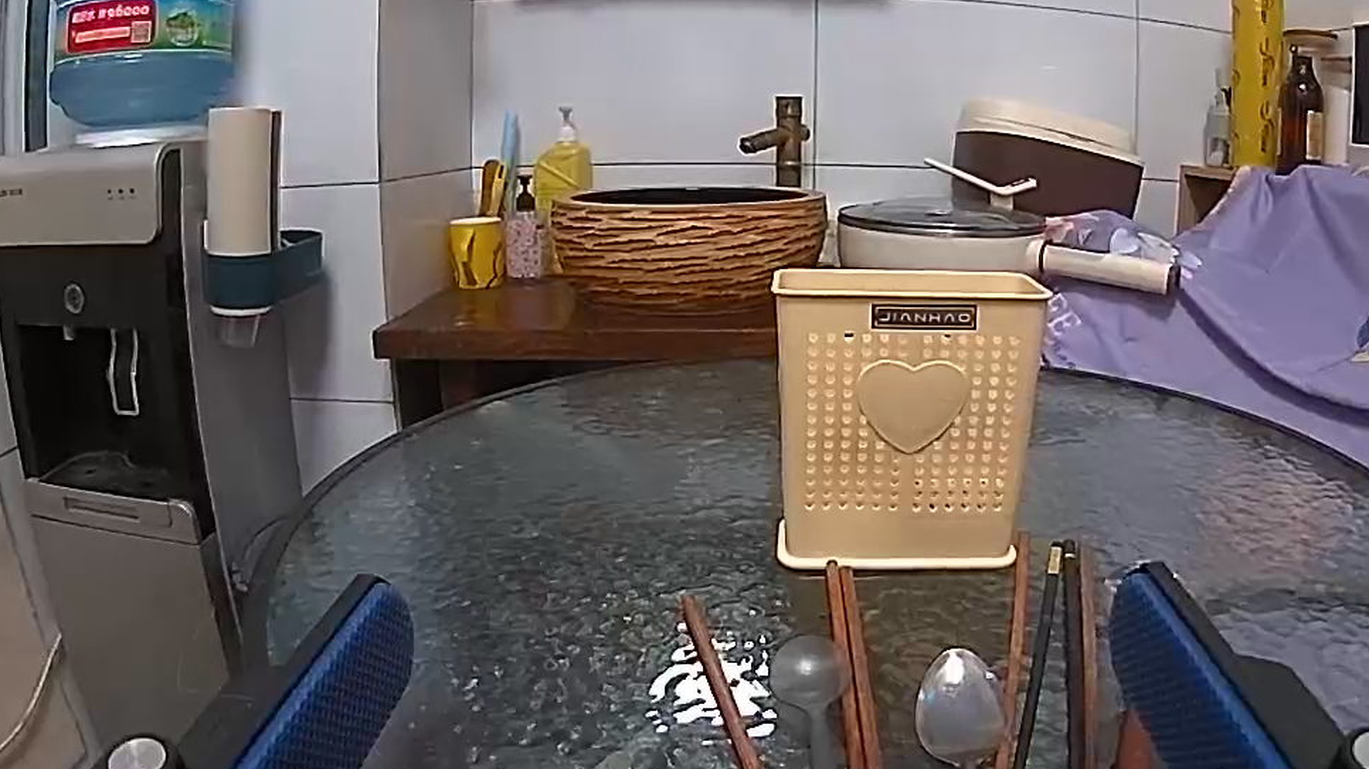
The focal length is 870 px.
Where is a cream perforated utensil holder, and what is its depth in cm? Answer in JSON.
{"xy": [910, 421], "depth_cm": 44.2}
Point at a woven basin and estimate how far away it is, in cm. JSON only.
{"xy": [686, 242], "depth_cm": 105.0}
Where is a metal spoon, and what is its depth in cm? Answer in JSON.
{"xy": [965, 765], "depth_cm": 29.7}
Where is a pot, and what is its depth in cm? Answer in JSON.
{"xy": [943, 231], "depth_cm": 106.3}
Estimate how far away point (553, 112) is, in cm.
142.9
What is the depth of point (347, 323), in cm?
108.6
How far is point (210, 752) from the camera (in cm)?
7.1
